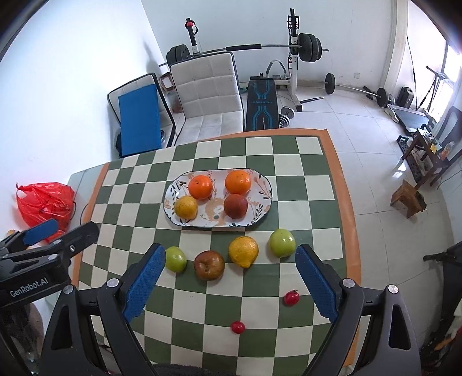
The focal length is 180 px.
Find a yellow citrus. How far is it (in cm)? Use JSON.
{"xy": [242, 250], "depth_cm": 33.4}
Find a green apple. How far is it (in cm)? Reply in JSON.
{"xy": [281, 239], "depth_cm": 34.2}
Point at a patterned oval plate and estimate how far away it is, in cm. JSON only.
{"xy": [210, 213], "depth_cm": 43.8}
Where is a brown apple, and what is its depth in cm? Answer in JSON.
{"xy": [209, 263], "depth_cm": 33.6}
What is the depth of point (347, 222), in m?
0.37
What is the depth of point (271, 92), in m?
1.54
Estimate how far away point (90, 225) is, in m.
0.12
